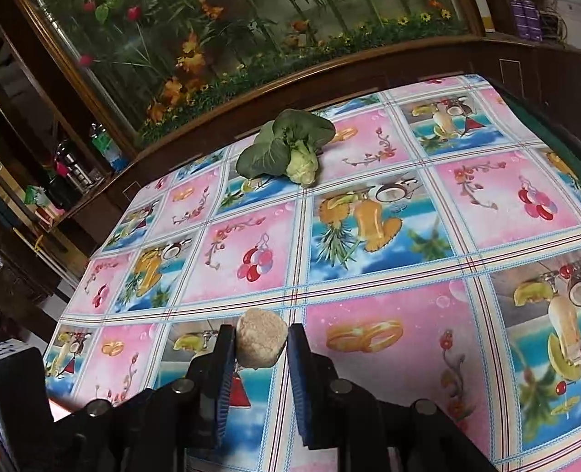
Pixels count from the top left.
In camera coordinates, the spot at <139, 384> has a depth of 219 millimetres.
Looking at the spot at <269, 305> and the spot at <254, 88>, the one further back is the spot at <254, 88>.
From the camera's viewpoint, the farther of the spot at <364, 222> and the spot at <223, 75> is the spot at <223, 75>.
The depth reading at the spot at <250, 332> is 112 millimetres.
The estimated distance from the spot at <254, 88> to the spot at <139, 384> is 1189 millimetres.
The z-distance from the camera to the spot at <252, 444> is 148 millimetres.
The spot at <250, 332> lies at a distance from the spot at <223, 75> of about 1278 millimetres.
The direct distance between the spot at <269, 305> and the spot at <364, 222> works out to 116 millimetres.
